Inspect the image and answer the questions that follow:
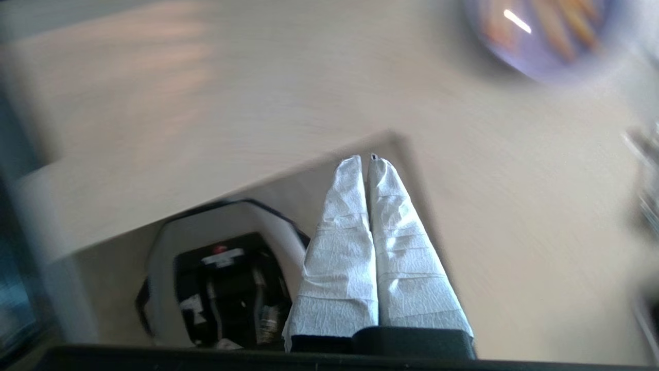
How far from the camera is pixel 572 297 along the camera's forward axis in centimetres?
45.5

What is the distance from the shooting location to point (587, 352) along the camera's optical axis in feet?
1.512

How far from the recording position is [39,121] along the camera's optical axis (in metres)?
0.364

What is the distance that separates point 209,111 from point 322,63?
144mm

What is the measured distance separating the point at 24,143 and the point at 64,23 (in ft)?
0.454

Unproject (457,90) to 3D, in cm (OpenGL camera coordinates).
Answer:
(16.1, 12.1, -41.9)

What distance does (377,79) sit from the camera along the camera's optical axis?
1.329 ft

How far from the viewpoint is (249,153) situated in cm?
39.3

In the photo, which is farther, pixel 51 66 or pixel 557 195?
pixel 557 195

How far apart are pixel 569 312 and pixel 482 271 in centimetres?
14.5

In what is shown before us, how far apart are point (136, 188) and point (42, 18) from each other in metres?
0.206

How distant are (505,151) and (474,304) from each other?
20.6cm

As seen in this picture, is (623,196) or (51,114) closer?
(51,114)

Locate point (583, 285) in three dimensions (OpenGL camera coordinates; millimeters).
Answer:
(351, -138, -455)

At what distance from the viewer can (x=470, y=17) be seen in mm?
409

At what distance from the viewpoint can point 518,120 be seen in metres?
0.432

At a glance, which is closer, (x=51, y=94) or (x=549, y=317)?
(x=51, y=94)

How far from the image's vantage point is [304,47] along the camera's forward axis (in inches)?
15.43

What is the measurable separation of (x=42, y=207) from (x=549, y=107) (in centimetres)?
63.1

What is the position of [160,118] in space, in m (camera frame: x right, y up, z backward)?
(-0.195, 0.077, -0.379)

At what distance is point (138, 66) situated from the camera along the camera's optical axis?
1.220ft
